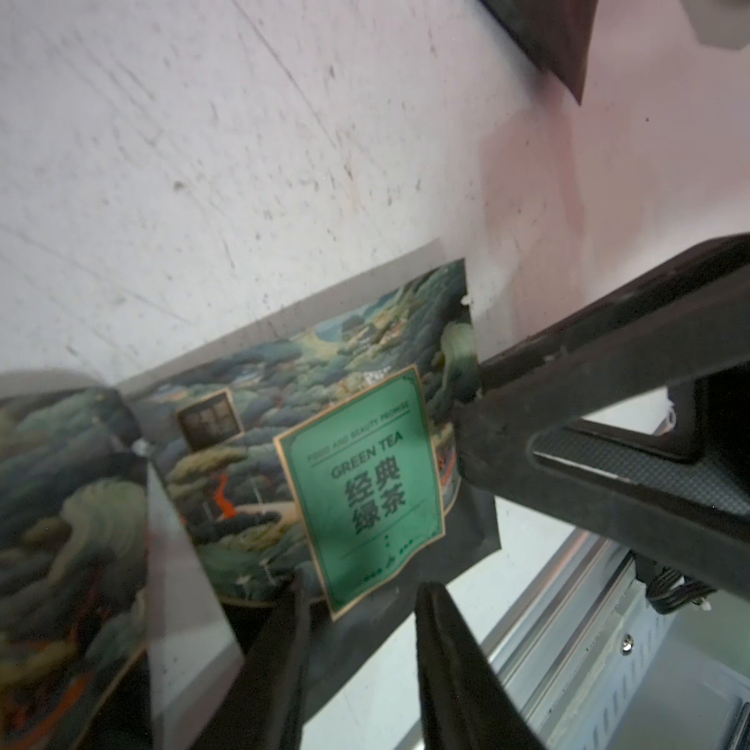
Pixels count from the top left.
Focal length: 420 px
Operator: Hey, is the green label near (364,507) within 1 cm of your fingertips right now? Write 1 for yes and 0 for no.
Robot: 0
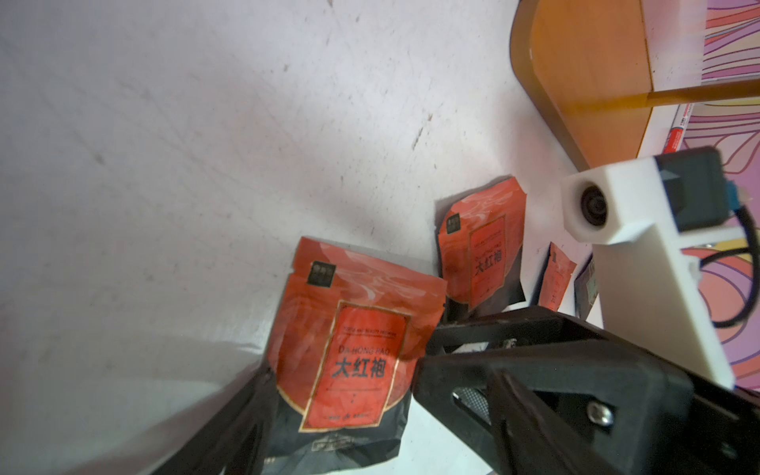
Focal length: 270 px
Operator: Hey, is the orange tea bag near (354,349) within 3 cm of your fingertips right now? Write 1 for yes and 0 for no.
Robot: 1
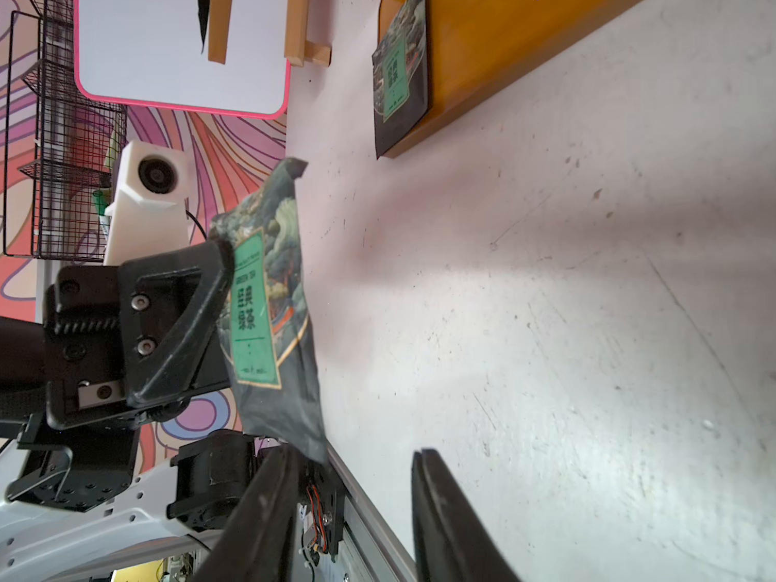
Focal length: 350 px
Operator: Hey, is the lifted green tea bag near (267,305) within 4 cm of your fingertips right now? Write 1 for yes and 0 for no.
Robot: 0
